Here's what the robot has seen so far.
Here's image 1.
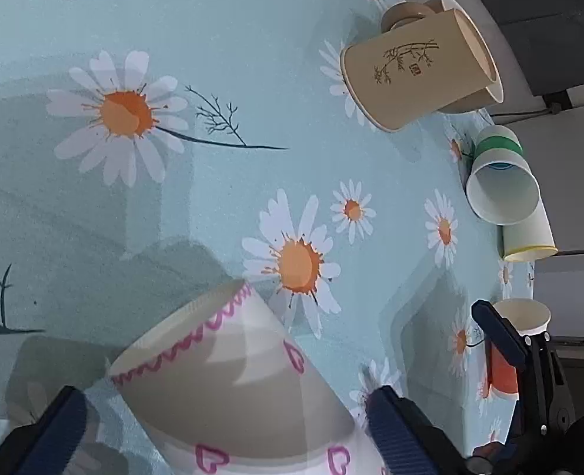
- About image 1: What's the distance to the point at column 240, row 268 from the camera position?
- Approx. 6.0 inches
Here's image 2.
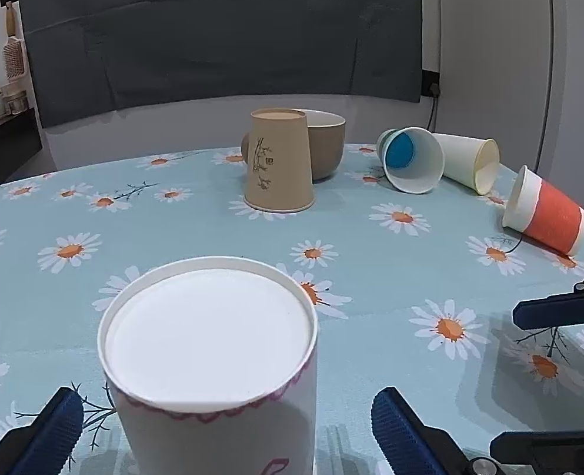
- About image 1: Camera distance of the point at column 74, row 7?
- Approx. 4.6 inches
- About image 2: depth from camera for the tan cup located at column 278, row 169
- Approx. 12.5 inches
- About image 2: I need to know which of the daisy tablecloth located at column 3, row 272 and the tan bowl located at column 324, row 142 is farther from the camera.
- The tan bowl
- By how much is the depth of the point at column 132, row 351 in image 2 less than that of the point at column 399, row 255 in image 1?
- 6.2 inches
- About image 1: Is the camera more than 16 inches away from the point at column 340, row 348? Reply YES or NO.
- NO
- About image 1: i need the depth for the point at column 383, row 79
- Approx. 8.1 inches
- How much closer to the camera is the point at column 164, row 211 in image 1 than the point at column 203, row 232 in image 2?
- 6.4 inches
